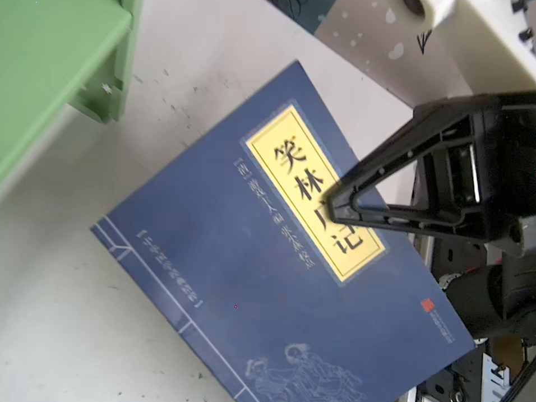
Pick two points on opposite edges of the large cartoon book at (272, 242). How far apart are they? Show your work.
Real span ≈ 18.0 cm
Opposite edges: (193, 144), (397, 397)
Apparent span = sqrt((397 - 193)^2 + (397 - 144)^2) = 325 px
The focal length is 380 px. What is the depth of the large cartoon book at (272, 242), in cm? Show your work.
Depth = focal length * real span / apparent span = 380 * 18.0 / 325 = 21.0 cm
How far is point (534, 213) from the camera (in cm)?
16.9
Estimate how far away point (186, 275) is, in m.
0.199
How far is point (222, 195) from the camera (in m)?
0.196
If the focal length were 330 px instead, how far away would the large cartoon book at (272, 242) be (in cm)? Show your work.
Depth = focal length * real span / apparent span = 330 * 18.0 / 325 = 18.3 cm
